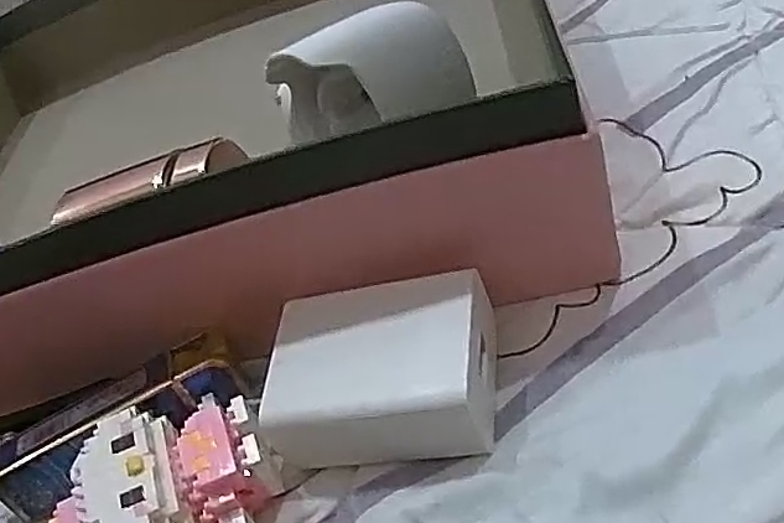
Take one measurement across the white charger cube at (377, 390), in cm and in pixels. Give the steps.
Actual size: about 4.2 cm
Endpoints: (368, 287), (384, 462)
Size in pixels = sqrt((384 - 368)^2 + (462 - 287)^2) = 176 px
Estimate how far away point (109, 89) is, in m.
0.351
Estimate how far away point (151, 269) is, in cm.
18.3
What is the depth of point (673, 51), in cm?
23.5
